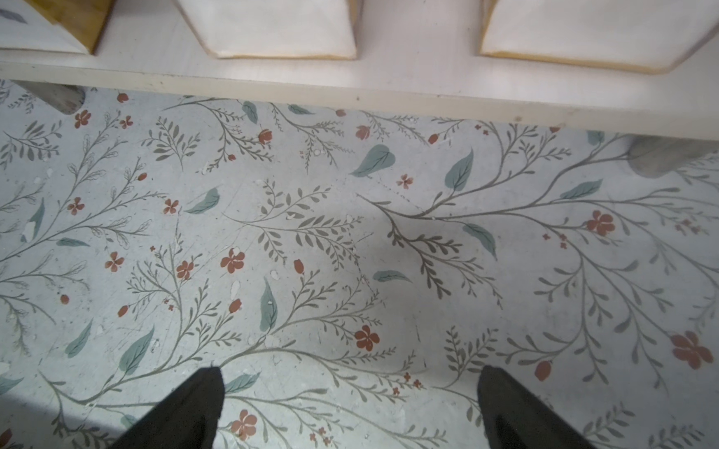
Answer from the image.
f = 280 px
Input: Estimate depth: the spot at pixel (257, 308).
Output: 18.5 cm
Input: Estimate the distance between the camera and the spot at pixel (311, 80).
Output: 15.0 cm
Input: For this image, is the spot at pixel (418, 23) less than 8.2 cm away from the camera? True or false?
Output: false
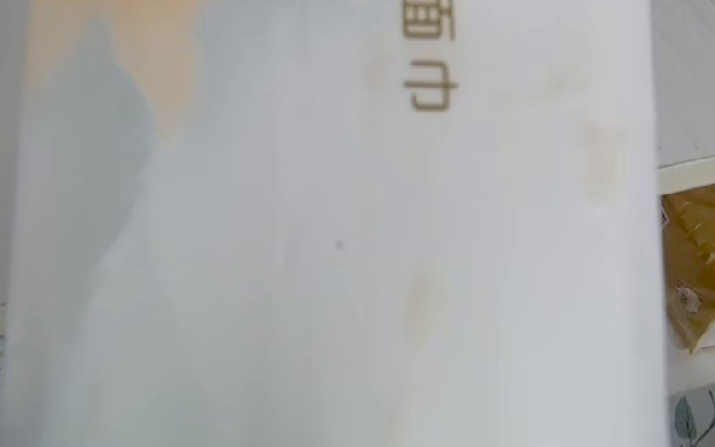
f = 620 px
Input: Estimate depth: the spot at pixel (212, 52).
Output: 6.9 cm
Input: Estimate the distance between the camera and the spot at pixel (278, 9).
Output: 6.9 cm
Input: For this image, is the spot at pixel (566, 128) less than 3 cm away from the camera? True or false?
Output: false
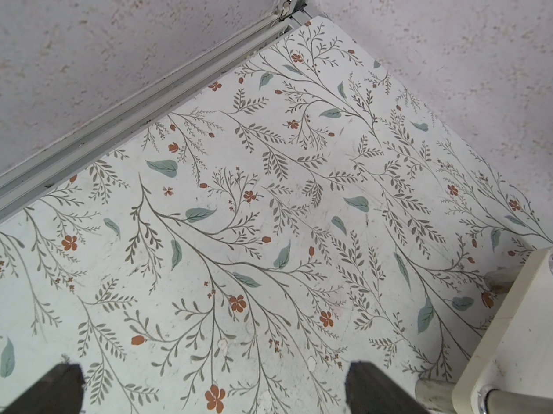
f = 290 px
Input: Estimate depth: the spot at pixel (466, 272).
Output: 38.0 cm
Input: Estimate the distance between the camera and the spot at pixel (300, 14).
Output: 48.0 cm
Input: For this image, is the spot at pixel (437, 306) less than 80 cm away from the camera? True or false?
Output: true
